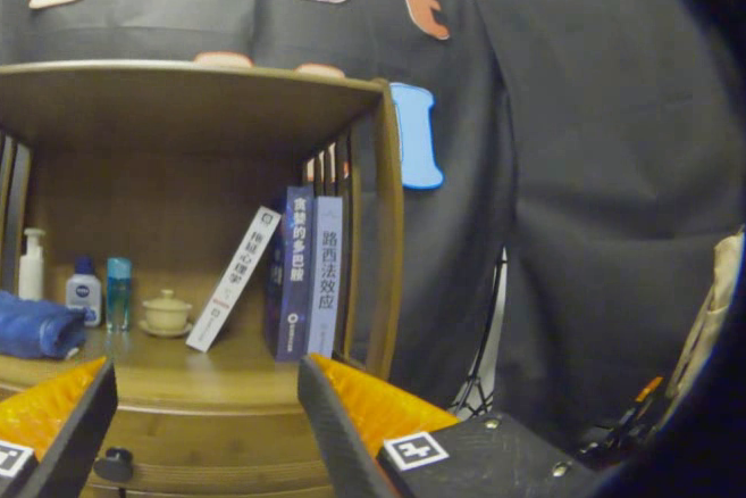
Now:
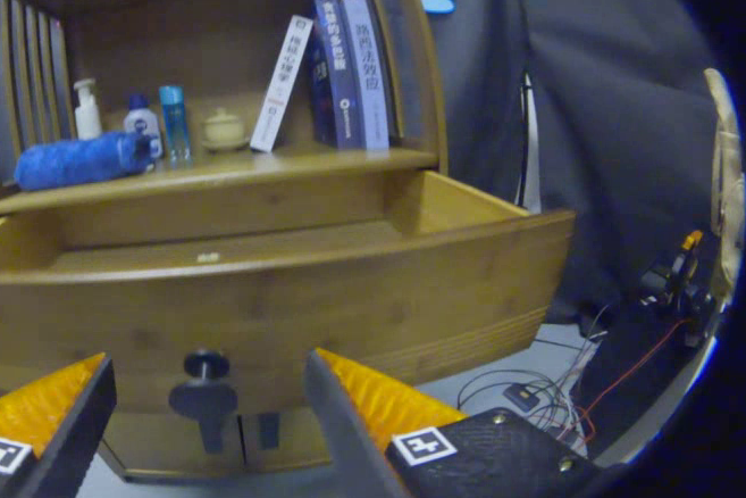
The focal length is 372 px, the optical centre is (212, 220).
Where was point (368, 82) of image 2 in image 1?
[322, 300]
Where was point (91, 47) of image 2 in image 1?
[54, 187]
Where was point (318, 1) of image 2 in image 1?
[291, 194]
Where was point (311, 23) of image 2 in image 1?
[278, 219]
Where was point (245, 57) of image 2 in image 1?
[209, 233]
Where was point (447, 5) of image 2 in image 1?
[435, 177]
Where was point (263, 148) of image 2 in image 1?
[200, 348]
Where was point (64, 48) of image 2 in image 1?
[26, 182]
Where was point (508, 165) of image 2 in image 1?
[464, 347]
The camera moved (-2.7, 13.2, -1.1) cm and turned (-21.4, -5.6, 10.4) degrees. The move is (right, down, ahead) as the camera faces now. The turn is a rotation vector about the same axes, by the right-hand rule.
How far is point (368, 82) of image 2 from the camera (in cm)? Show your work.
In image 1: (322, 300)
Lens distortion: too large to triangulate
Depth by eye ~ 44.2 cm
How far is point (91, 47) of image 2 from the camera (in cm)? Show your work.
In image 1: (54, 187)
Lens distortion: too large to triangulate
Depth by eye ~ 65.5 cm
